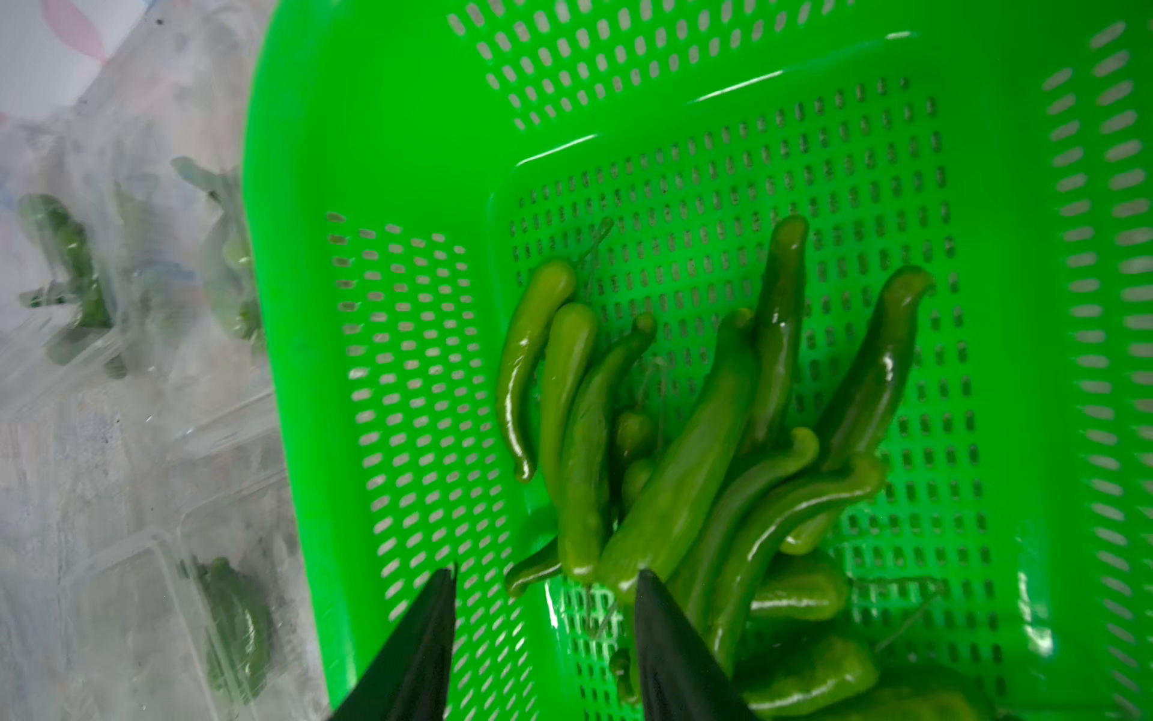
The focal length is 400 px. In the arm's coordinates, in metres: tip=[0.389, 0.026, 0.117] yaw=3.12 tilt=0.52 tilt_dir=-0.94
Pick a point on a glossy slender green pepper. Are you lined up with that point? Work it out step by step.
Glossy slender green pepper: at (582, 517)
Going straight down, the gripper lands at: (610, 499)
Gap right in the image: about -0.009 m
Gap up in the image: about -0.004 m
Image right, in the arm's axes = (cos(yaw), sin(yaw)) = (cos(3.12), sin(3.12)) = (-1.000, 0.022)
Image up, in the arm's axes = (-sin(yaw), cos(yaw)) = (-0.022, -1.000)
Move = gap right * image right + gap up * image up = -0.009 * (-1.000, 0.022) + (-0.004) * (-0.022, -1.000) = (0.009, 0.004) m
Target = tip + move = (0.389, 0.026) + (0.009, 0.004) = (0.398, 0.030) m
Distance to move = sqrt(0.009^2 + 0.004^2) = 0.010 m
Lined up (within 0.02 m)? 0.010 < 0.02, so yes
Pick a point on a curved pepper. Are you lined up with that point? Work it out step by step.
Curved pepper: at (690, 584)
Going straight down, the gripper lands at: (610, 499)
Gap right in the image: about 0.028 m
Gap up in the image: about -0.019 m
Image right, in the arm's axes = (cos(yaw), sin(yaw)) = (cos(3.12), sin(3.12)) = (-1.000, 0.022)
Image up, in the arm's axes = (-sin(yaw), cos(yaw)) = (-0.022, -1.000)
Move = gap right * image right + gap up * image up = 0.028 * (-1.000, 0.022) + (-0.019) * (-0.022, -1.000) = (-0.028, 0.020) m
Target = tip + move = (0.389, 0.026) + (-0.028, 0.020) = (0.361, 0.046) m
Distance to move = sqrt((-0.028)^2 + 0.020^2) = 0.034 m
Lined up (within 0.02 m)? 0.034 >= 0.02, so no
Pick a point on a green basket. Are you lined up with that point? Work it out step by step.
Green basket: at (454, 131)
Going straight down, the gripper lands at: (610, 499)
Gap right in the image: about -0.066 m
Gap up in the image: about 0.133 m
Image right, in the arm's axes = (cos(yaw), sin(yaw)) = (cos(3.12), sin(3.12)) = (-1.000, 0.022)
Image up, in the arm's axes = (-sin(yaw), cos(yaw)) = (-0.022, -1.000)
Move = gap right * image right + gap up * image up = -0.066 * (-1.000, 0.022) + 0.133 * (-0.022, -1.000) = (0.063, -0.134) m
Target = tip + move = (0.389, 0.026) + (0.063, -0.134) = (0.452, -0.108) m
Distance to move = sqrt(0.063^2 + (-0.134)^2) = 0.148 m
Lined up (within 0.02 m)? 0.148 >= 0.02, so no
